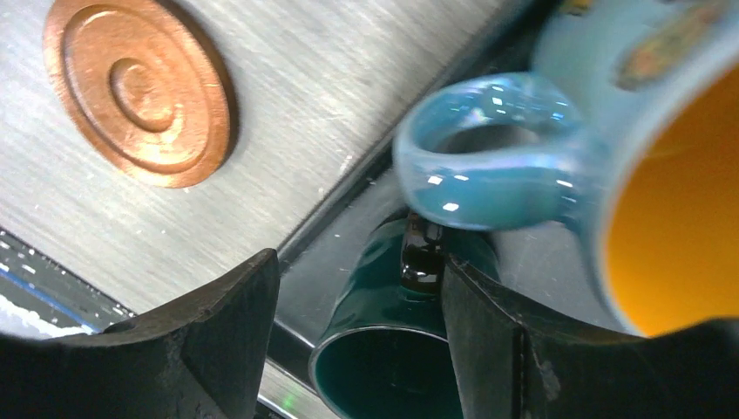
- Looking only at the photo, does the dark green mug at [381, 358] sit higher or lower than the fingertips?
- Lower.
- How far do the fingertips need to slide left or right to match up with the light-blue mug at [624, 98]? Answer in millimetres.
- Right by 48 mm.
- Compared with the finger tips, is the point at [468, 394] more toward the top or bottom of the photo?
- Bottom.
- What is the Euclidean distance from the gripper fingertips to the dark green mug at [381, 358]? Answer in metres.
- 0.086 m.
